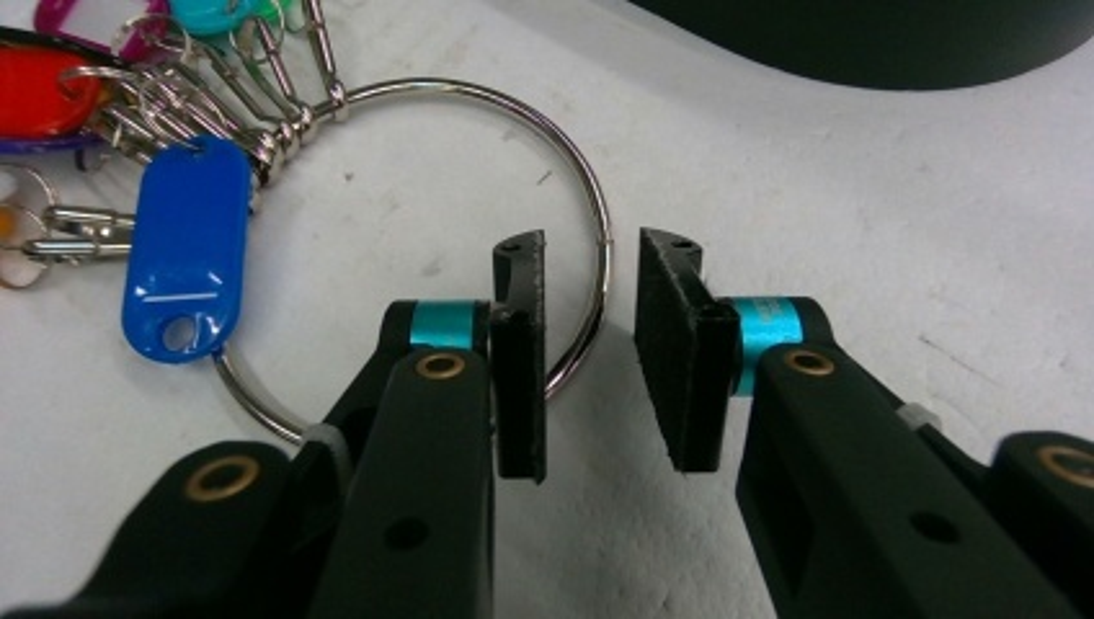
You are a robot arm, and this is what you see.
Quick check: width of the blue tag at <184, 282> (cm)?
approx. 2.1 centimetres
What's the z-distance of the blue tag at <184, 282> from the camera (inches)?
approx. 4.1 inches
